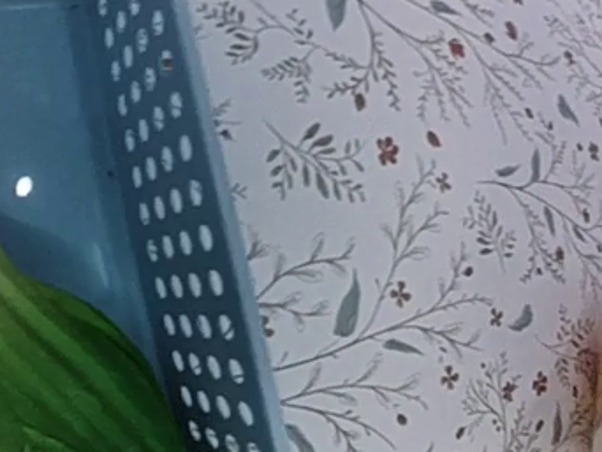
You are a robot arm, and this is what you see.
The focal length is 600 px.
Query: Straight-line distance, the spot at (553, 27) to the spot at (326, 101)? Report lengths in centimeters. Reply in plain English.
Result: A straight line from the spot at (553, 27) to the spot at (326, 101) would be 26.7cm long.
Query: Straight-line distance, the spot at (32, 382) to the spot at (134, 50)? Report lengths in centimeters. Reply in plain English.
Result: A straight line from the spot at (32, 382) to the spot at (134, 50) would be 12.4cm long.
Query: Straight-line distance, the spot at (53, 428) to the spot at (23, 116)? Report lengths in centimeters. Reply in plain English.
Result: A straight line from the spot at (53, 428) to the spot at (23, 116) would be 13.2cm long.
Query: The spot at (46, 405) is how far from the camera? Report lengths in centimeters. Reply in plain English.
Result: In this image, the depth of the spot at (46, 405) is roughly 16.1cm.
